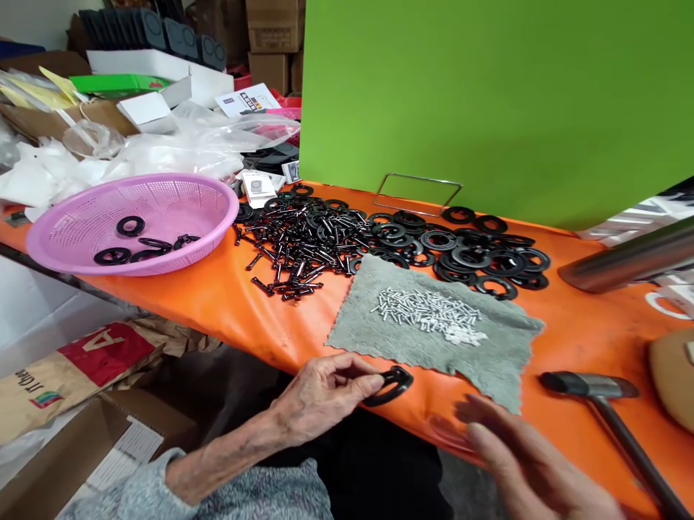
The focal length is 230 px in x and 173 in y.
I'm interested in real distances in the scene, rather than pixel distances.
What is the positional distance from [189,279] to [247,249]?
0.413 feet

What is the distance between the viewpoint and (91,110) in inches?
13.85

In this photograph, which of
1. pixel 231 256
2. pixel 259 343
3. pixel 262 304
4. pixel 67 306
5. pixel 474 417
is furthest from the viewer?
pixel 67 306

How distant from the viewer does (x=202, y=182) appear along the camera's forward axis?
36.8 centimetres

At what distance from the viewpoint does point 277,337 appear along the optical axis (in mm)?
300

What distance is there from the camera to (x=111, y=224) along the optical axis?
1.162 feet

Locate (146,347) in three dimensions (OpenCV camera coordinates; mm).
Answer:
(-535, 322, 487)

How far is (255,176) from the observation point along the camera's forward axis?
500mm

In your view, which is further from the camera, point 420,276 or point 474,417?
point 420,276

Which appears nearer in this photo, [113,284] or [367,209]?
[113,284]

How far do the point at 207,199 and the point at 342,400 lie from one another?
51.6 cm

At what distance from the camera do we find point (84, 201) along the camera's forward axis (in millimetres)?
299

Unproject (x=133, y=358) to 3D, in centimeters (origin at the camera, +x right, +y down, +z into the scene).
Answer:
(-54.3, 34.4, 45.5)

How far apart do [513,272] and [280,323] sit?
0.39 metres

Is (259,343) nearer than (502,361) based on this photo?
Yes

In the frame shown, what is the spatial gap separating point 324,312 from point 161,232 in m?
0.40

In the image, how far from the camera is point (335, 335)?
32.2 centimetres

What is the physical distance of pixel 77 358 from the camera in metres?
0.38

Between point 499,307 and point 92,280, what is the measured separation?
0.66 metres

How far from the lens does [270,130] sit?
1.945 feet

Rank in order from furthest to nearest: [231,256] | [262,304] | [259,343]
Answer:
[231,256] > [262,304] > [259,343]

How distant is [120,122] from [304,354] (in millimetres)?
827

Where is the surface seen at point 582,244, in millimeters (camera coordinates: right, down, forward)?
(426, -38, 582)
